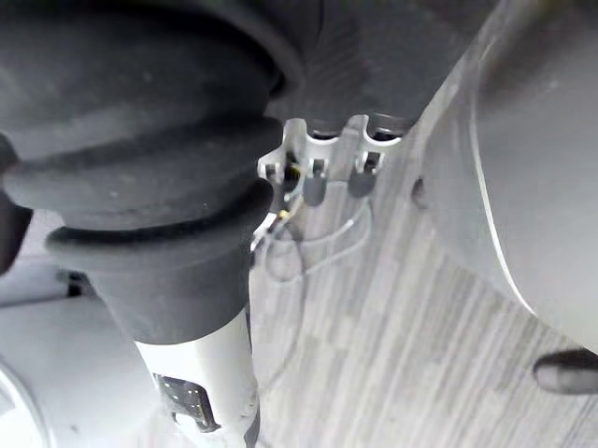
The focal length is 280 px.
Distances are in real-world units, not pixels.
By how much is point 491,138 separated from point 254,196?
0.397ft

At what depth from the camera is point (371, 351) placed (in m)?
0.663

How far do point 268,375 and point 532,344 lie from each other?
615 mm

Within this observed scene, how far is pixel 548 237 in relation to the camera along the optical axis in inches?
4.27

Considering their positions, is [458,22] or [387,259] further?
[387,259]

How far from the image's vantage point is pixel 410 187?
582 mm

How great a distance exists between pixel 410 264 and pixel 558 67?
1.770 feet

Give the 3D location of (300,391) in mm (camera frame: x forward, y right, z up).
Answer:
(762, 21, -423)

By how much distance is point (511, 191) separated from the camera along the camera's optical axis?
11.9 cm

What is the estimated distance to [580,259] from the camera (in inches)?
3.91

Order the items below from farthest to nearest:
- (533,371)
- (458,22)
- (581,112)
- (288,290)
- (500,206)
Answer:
(288,290)
(533,371)
(500,206)
(581,112)
(458,22)

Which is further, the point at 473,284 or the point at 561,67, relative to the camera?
the point at 473,284

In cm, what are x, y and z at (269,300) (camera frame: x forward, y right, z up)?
(77.2, -6.2, -17.9)

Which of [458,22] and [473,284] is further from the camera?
[473,284]

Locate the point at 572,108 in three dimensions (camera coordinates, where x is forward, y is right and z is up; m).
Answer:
(0.096, 0.096, 0.043)

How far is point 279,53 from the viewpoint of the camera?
0.165 ft

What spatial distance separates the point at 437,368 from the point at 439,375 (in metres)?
0.016

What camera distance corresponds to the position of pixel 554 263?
4.27 inches

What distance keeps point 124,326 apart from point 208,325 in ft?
0.064

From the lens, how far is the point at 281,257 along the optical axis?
0.739m

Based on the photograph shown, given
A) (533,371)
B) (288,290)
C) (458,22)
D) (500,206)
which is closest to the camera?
(458,22)

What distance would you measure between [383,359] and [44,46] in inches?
28.74

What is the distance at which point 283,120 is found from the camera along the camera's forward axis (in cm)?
9.0
